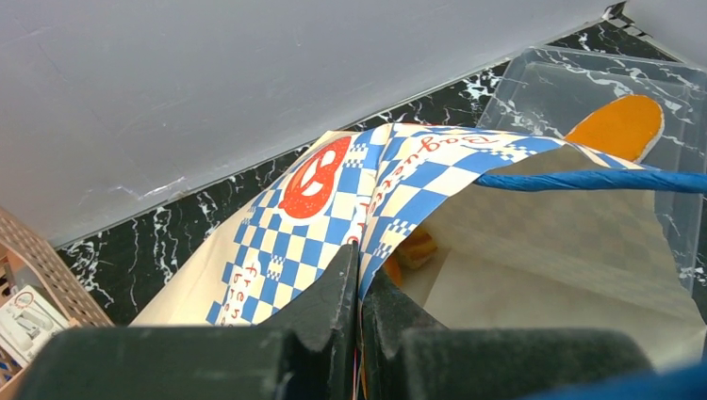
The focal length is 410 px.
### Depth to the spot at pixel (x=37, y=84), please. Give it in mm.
436 millimetres.

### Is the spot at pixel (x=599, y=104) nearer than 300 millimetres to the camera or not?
No.

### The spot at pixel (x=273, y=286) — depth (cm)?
15.6 centimetres.

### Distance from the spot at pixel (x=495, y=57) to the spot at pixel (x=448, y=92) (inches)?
4.0 inches.

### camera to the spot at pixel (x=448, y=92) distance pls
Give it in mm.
592 millimetres.

